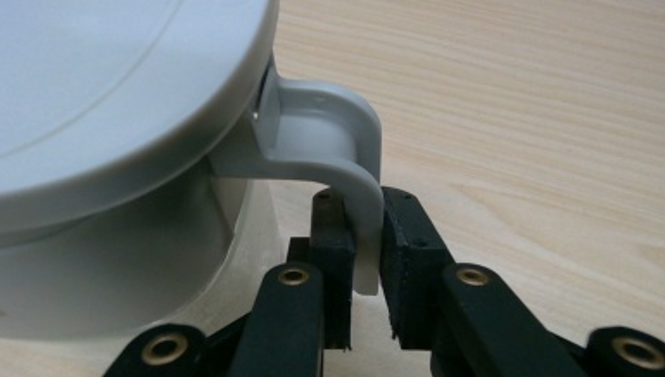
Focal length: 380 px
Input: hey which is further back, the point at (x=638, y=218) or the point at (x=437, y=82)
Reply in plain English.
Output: It's the point at (x=437, y=82).
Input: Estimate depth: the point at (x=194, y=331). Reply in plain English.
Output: Roughly 6.1 centimeters from the viewpoint.
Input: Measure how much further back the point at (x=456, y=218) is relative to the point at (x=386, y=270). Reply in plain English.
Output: by 8.6 centimeters
